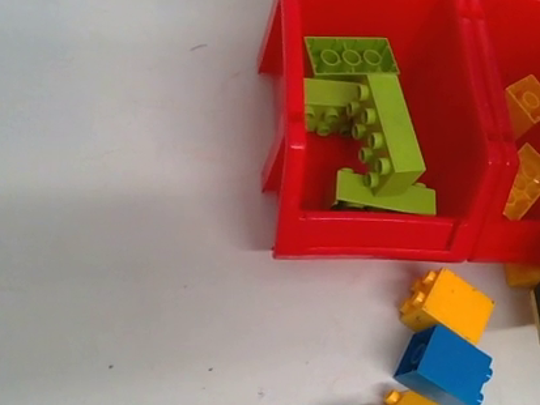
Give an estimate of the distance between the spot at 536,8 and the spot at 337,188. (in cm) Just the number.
19.5
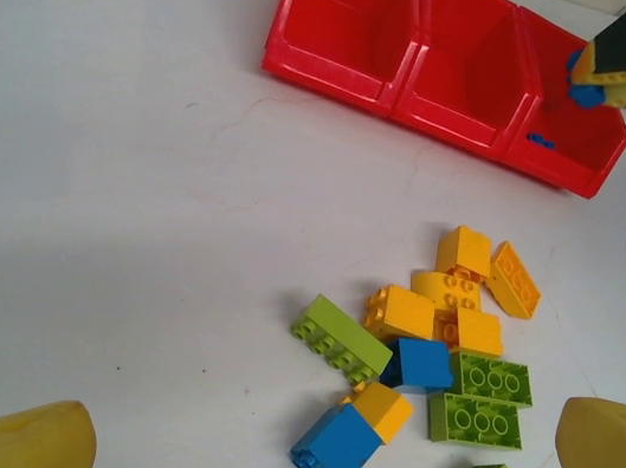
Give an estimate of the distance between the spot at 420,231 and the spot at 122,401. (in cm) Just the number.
26.9
